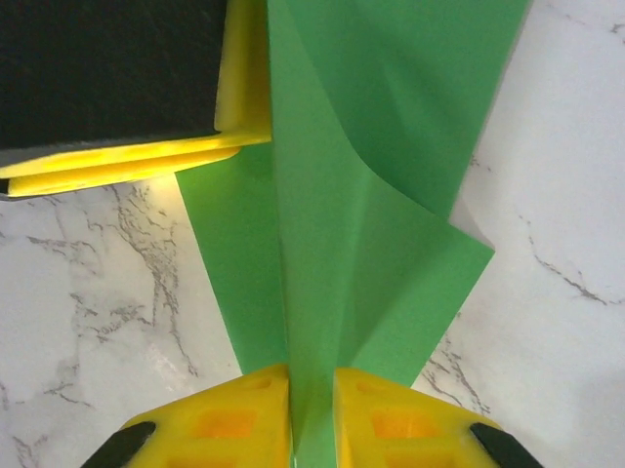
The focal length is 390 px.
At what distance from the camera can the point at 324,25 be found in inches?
4.29

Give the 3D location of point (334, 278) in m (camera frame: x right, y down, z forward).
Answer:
(0.006, 0.010, 0.097)

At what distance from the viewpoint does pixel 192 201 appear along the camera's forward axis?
0.396 feet

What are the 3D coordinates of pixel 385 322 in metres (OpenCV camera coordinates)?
(0.019, 0.022, 0.098)

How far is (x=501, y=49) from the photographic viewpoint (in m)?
0.11

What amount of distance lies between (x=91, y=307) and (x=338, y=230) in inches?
3.40

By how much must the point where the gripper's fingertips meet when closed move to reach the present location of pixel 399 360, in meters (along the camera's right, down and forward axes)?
(0.022, -0.004, 0.005)

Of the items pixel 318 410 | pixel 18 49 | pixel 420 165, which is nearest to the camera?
pixel 18 49

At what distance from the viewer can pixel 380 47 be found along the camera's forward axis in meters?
0.11

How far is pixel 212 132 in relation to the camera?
0.215ft

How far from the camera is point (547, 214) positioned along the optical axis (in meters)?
0.10

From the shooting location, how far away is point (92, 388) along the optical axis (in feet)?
0.39

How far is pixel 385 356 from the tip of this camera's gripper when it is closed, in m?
0.02

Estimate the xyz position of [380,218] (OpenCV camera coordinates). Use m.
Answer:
(0.018, -0.005, 0.102)

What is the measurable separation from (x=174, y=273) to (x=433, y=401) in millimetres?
84

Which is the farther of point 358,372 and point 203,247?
point 203,247

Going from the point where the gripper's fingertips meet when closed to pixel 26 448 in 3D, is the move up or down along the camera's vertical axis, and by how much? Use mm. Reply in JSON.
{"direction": "down", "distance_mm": 31}

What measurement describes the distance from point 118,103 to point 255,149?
0.06 metres

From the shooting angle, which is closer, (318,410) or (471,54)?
(318,410)

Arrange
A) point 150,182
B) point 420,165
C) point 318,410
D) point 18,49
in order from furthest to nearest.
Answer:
point 150,182 > point 420,165 > point 318,410 > point 18,49

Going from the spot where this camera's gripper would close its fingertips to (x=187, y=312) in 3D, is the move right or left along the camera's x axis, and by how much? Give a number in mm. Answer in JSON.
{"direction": "left", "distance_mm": 38}

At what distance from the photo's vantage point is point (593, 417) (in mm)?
90

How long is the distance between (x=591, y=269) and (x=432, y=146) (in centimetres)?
5.0

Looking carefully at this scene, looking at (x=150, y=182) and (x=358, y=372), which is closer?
(x=358, y=372)

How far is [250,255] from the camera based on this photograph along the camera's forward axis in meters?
0.11

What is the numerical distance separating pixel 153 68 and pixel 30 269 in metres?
0.11

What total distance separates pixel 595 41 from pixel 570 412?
0.318 feet
